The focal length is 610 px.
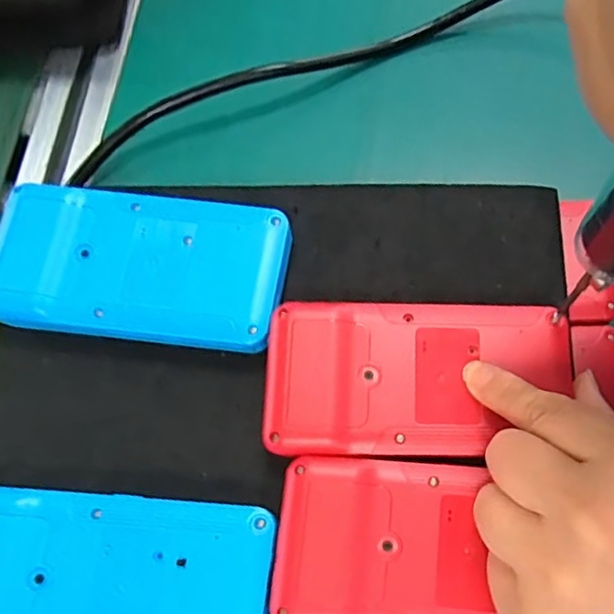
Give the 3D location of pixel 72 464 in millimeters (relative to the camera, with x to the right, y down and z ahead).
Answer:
(-90, 65, 258)

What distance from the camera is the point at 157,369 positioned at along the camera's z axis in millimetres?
271

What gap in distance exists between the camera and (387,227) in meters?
0.278

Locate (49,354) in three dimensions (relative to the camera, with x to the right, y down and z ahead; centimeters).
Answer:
(-10.5, 2.3, 28.3)

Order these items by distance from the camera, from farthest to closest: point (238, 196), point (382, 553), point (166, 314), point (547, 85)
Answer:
point (547, 85), point (238, 196), point (166, 314), point (382, 553)

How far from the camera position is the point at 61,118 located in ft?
1.268

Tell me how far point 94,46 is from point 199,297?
0.684ft

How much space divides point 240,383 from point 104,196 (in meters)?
0.100

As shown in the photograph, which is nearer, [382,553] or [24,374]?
[382,553]

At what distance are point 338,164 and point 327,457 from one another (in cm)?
20.0

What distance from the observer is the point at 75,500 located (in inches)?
9.48

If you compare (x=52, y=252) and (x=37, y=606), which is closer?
(x=37, y=606)

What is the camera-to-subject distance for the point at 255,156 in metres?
0.368

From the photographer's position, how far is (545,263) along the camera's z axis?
259 millimetres

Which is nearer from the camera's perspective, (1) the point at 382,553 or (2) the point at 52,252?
(1) the point at 382,553

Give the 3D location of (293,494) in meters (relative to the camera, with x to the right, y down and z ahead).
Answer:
(-0.004, 0.070, 0.222)

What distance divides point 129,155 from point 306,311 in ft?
0.539

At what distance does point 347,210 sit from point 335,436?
10.8 centimetres

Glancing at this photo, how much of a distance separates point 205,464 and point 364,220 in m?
0.126

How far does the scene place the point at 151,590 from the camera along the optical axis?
8.67 inches

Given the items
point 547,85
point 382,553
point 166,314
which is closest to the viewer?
point 382,553

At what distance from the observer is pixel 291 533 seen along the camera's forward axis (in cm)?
21.8

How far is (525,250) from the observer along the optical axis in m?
0.264
